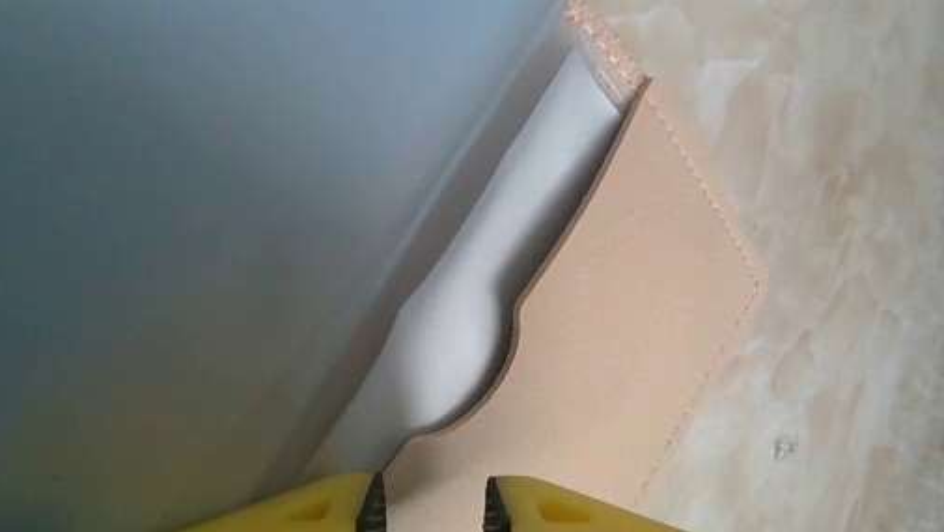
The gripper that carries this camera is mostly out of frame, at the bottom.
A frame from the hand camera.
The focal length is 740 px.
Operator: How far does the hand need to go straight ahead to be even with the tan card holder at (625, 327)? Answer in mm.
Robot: 43mm
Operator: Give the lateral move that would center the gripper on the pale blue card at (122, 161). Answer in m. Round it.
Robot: left 0.03m
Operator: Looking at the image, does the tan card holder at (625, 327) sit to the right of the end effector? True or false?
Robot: true
